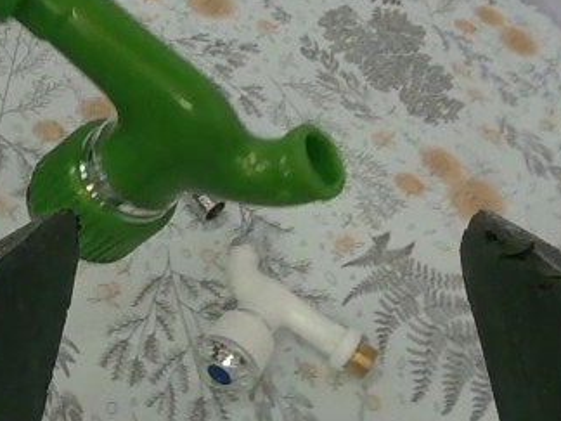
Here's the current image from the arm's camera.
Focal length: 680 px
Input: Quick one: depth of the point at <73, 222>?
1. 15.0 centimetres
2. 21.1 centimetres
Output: 1
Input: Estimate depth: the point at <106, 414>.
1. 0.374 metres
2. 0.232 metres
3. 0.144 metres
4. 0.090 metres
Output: 1
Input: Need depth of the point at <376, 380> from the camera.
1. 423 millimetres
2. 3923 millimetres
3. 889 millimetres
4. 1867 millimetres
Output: 1
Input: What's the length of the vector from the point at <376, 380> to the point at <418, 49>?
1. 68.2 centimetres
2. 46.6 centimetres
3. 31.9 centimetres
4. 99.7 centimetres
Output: 3
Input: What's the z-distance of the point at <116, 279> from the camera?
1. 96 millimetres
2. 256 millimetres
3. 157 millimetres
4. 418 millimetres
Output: 4
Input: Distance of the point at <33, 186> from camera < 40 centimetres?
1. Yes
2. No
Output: 1
